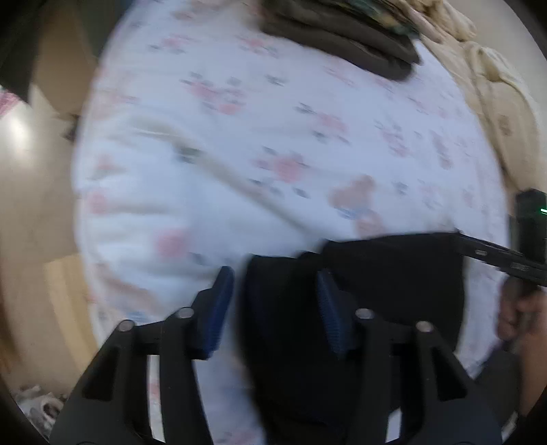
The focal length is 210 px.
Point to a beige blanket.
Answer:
[495, 102]

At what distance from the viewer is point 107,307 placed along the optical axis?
3.62 inches

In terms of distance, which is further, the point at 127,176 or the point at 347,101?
the point at 347,101

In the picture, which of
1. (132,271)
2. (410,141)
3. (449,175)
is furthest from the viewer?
(449,175)

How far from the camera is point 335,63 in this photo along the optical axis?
0.681 feet

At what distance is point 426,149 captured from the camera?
23.3cm

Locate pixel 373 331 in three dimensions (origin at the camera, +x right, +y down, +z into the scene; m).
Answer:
(0.036, 0.041, 0.064)

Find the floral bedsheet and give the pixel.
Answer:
(239, 154)

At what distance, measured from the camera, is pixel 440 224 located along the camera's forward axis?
8.14 inches

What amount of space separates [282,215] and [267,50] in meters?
0.19

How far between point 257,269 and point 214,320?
51 millimetres

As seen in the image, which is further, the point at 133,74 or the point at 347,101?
the point at 347,101

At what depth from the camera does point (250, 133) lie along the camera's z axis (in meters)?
0.15

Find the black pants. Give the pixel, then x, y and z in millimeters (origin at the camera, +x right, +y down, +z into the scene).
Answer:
(376, 274), at (72, 38, 134)

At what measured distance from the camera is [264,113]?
0.511 feet

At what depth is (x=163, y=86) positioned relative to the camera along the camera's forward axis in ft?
0.41

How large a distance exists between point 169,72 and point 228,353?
21.8 cm

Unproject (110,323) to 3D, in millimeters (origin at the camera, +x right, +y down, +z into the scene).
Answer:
(-105, 66, 92)

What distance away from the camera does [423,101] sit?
27.0 centimetres

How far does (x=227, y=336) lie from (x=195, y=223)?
70mm
